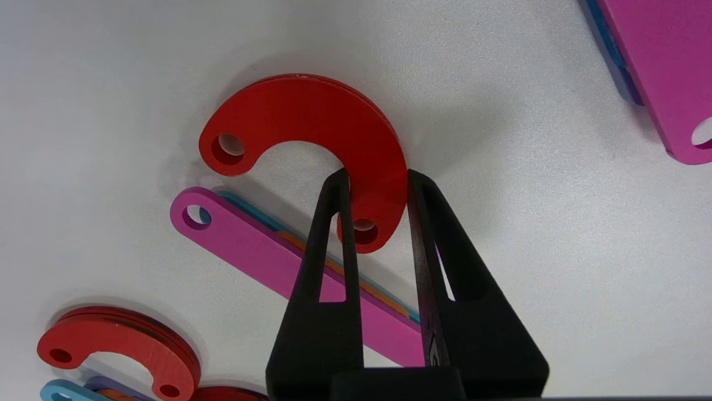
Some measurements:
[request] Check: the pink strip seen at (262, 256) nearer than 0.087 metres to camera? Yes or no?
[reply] no
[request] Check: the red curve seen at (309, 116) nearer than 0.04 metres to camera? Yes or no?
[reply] no
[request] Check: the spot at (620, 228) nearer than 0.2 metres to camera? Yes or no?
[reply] yes
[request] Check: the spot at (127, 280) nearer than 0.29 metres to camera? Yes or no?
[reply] yes
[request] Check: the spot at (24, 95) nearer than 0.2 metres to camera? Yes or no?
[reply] yes
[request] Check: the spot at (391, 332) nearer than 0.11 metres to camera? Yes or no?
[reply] no
